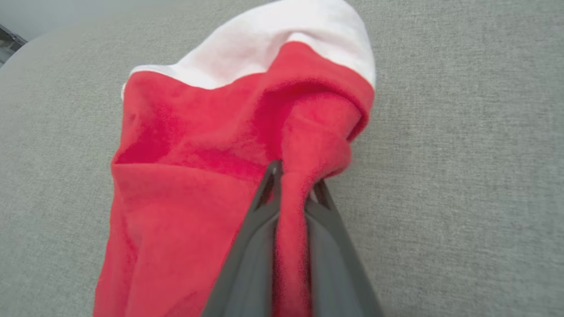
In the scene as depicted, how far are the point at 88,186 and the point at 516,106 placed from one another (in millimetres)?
308

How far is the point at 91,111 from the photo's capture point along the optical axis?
0.917ft

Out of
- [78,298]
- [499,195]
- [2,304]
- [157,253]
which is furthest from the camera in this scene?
[2,304]

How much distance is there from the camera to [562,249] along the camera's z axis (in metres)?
0.12

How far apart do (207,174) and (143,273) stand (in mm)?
47

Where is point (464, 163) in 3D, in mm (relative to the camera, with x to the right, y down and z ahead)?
(97, 3, 150)

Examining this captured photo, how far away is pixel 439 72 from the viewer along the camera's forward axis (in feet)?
0.58

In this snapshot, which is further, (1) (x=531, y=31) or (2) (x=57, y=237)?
(2) (x=57, y=237)

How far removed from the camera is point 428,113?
16.6cm

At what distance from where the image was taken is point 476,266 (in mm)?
131

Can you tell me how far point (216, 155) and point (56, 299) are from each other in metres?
0.19

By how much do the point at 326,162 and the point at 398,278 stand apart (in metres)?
0.08

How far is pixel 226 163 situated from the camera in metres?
0.13

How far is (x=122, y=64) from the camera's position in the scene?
0.980 feet

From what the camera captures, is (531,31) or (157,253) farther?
(531,31)

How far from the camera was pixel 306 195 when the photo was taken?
0.09m

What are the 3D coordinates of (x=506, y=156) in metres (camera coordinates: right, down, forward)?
(0.116, -0.001, 0.144)

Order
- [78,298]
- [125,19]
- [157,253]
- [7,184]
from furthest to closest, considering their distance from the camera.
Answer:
[125,19] > [7,184] > [78,298] > [157,253]

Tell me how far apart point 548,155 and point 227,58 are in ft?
0.56

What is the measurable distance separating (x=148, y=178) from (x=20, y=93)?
393 mm

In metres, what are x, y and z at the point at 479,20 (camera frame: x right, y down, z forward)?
(0.134, -0.094, 0.185)

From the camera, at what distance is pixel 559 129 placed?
0.14 meters

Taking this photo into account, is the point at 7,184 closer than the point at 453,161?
No
